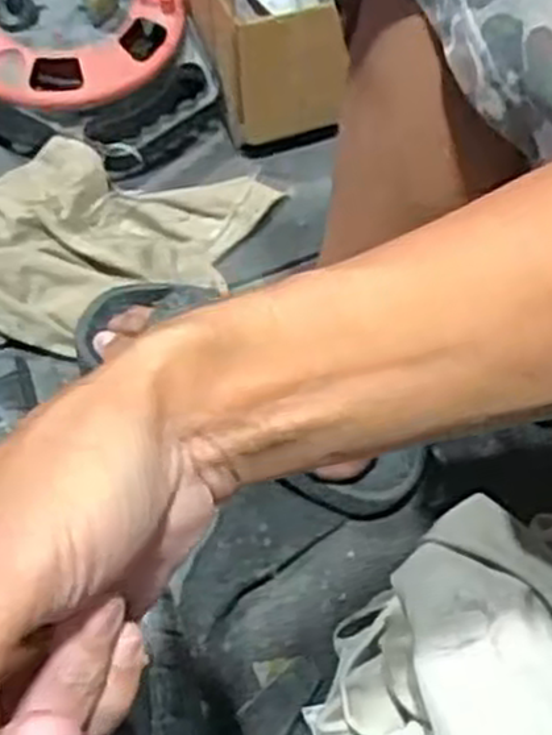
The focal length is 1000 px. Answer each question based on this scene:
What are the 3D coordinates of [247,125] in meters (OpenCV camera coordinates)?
(-0.025, -0.210, 0.895)

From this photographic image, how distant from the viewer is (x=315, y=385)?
311 millimetres

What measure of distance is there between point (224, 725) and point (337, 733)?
3.19 inches

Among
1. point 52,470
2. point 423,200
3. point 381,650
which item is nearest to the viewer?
point 52,470

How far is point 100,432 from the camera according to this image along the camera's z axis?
0.869 feet

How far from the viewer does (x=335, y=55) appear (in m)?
0.859

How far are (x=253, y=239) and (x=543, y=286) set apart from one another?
0.559m

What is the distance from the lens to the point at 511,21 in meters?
0.444

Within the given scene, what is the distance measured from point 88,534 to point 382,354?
0.116 m

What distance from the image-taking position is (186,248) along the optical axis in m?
0.858

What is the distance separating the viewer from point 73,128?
873 mm

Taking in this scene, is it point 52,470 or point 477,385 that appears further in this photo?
point 477,385

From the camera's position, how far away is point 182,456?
288 mm

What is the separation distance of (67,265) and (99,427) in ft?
1.870

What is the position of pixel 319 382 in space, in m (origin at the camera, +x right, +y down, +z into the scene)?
(0.014, 0.005, 0.311)

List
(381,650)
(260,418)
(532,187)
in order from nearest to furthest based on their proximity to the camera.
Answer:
(260,418), (532,187), (381,650)

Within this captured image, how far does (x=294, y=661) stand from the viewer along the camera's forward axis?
68.7 cm

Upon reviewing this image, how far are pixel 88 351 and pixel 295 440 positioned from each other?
0.477 m

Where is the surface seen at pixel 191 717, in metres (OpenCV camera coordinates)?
(-0.058, 0.240, 0.667)

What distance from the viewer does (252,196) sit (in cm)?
88.7

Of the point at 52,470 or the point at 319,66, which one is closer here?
the point at 52,470

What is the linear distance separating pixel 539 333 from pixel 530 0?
174 millimetres
